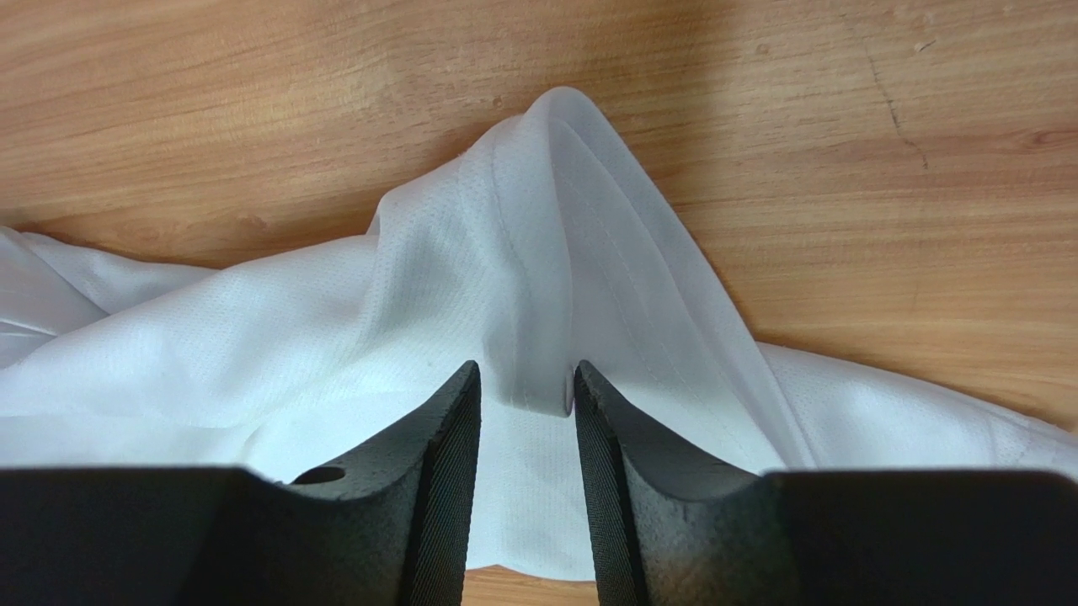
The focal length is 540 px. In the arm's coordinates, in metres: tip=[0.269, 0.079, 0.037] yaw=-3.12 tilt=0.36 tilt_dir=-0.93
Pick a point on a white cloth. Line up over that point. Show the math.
White cloth: pixel (525, 268)
Where the gripper would land: (537, 341)
Offset right in the image ~ -0.002 m
Offset up in the image ~ 0.024 m
Image right, in the arm's axes = (cos(yaw), sin(yaw)) = (cos(-3.12), sin(-3.12)) = (-1.000, -0.022)
Image up, in the arm's axes = (-sin(yaw), cos(yaw)) = (0.022, -1.000)
Move = offset right * image right + offset up * image up = -0.002 * (-1.000, -0.022) + 0.024 * (0.022, -1.000) = (0.003, -0.024) m
Target = tip + move = (0.269, 0.079) + (0.003, -0.024) = (0.272, 0.055) m
Length of the move = sqrt(0.003**2 + (-0.024)**2) = 0.024 m
Already lined up (within 0.02 m)? 0.024 >= 0.02, so no
